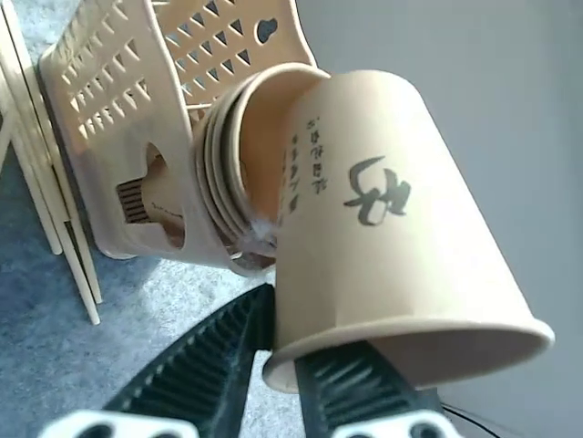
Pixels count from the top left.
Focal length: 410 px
Depth-wise, of point (5,215) and point (507,35), the nearer is point (5,215).
Measured from the camera, point (545,94) is 0.296 m away.
The segment joining point (5,215) and point (475,137) has a length of 0.343 m.
The estimated depth of point (58,225) from the camera is 0.254 m.
Compared with point (151,329), point (544,252) is farther from the lens by 0.067 m.
From where the picture was taken, point (475,137) is about 0.346 m away.
Between point (544,252) and point (507,35), the distance is 0.187 m.
